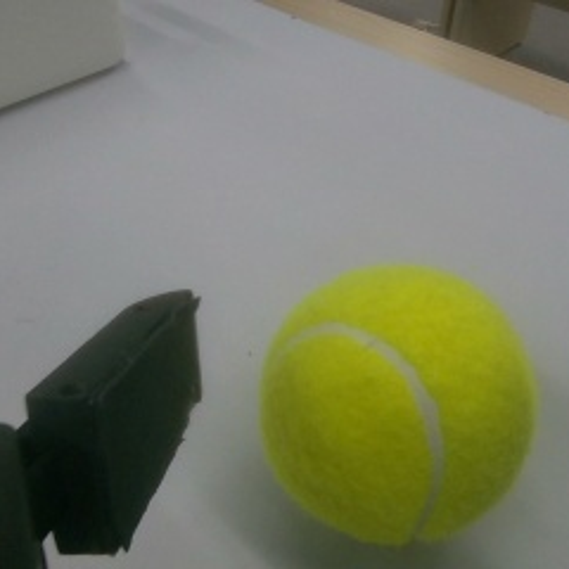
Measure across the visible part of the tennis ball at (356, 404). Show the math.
Physical size: about 6.1 cm
Endpoints: (261, 404), (534, 404)
Apparent size = 534 - 261 = 273 px
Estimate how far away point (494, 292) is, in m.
0.203
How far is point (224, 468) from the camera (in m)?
0.150
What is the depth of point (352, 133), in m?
0.273
